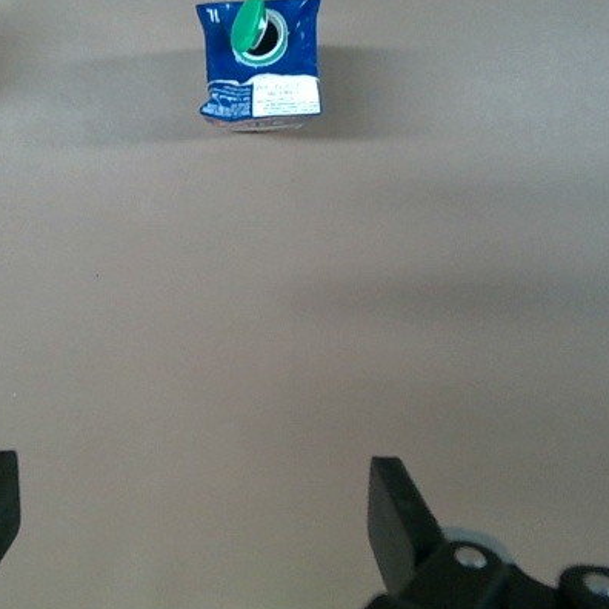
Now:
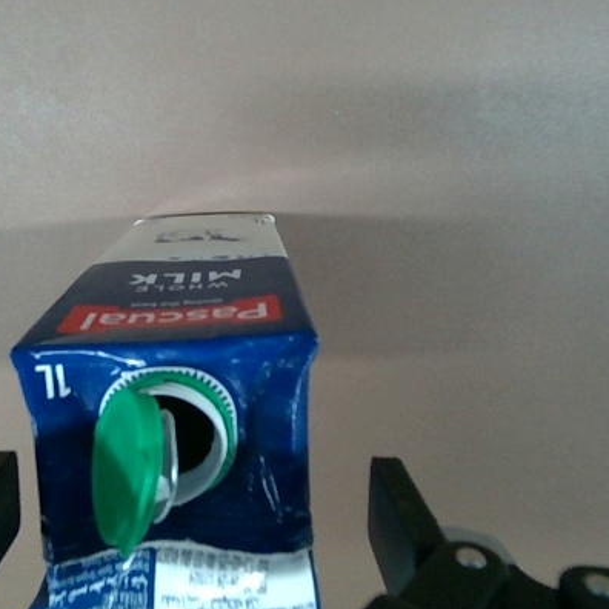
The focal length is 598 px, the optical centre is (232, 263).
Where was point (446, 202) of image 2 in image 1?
[406, 38]
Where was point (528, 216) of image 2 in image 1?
[457, 48]
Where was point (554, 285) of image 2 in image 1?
[476, 93]
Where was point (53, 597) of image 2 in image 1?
[213, 94]
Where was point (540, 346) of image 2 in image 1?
[469, 135]
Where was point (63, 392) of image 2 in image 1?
[217, 20]
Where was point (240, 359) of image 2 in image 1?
[288, 3]
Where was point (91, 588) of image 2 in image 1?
[227, 97]
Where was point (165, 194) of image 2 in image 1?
hidden
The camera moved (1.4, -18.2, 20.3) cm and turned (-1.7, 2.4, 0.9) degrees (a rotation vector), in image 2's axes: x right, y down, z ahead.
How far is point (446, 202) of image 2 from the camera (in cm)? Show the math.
Match in image 1: (406, 38)
Lens distortion: small
Without the rotation = (406, 38) rotated by (1.7, -2.4, -0.9) degrees = (377, 18)
Parallax in y = 18 - 202 = -184 px
Pixels from centre = 18 - 263 = -245 px
Depth = (focal length * move down - pixels from centre * move ahead) / parallax = (598 * (-18.2) - (-245) * 20.3) / (-184) = (-10883.6 - (-4973.5)) / (-184) = -5910.1 / (-184) = 32.1 cm
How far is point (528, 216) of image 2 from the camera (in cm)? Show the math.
Match in image 1: (457, 48)
Lens distortion: small
Without the rotation = (457, 48) rotated by (1.7, -2.4, -0.9) degrees = (428, 28)
Parallax in y = 28 - 216 = -188 px
Pixels from centre = 28 - 263 = -235 px
Depth = (focal length * move down - pixels from centre * move ahead) / parallax = (598 * (-18.2) - (-235) * 20.3) / (-188) = (-10883.6 - (-4770.5)) / (-188) = -6113.1 / (-188) = 32.5 cm
